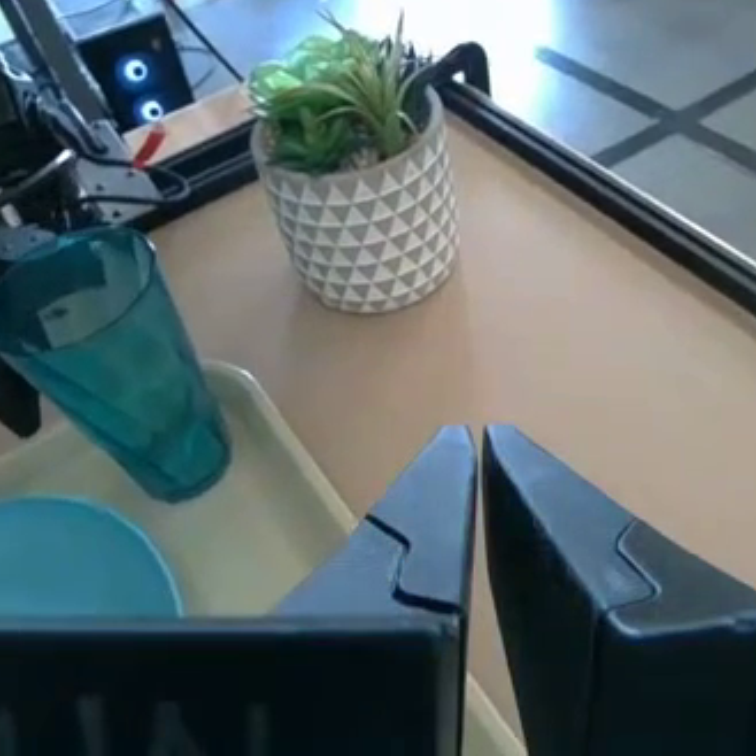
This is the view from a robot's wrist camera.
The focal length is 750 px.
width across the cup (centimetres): 8
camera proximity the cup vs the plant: cup
